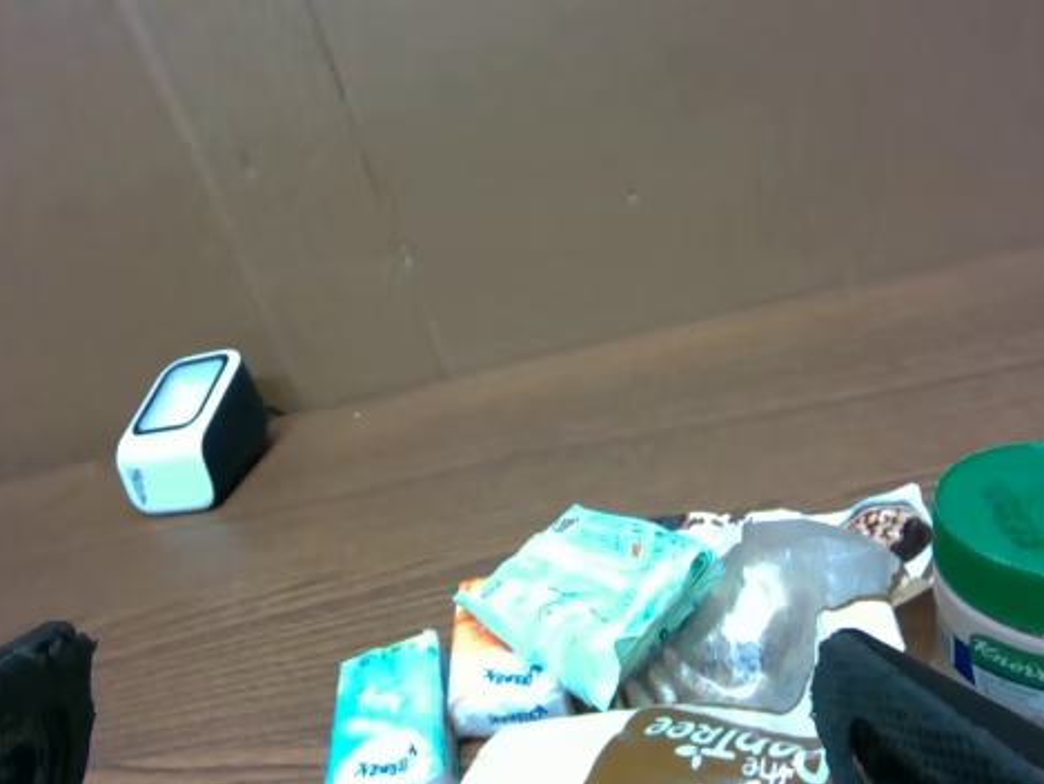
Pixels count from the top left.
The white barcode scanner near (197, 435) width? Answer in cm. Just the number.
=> 14.0
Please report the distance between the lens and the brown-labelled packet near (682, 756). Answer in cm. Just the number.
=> 19.8
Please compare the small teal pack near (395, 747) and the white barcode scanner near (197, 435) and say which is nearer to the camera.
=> small teal pack
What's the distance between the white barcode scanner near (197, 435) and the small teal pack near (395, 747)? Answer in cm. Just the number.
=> 34.3
